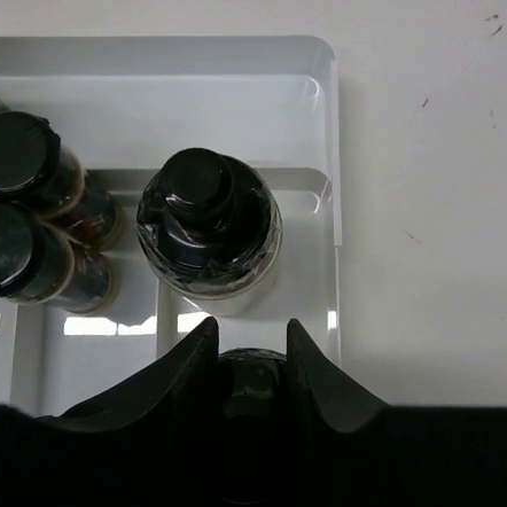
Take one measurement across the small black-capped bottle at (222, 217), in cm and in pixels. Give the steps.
Physical size ~ 5.8 cm
Edge pixels: (172, 285), (256, 173)
Apparent size = sqrt((256 - 172)**2 + (285 - 173)**2) = 140 px
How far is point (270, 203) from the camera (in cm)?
18.4
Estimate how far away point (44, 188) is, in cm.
19.6
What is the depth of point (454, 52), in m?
0.32
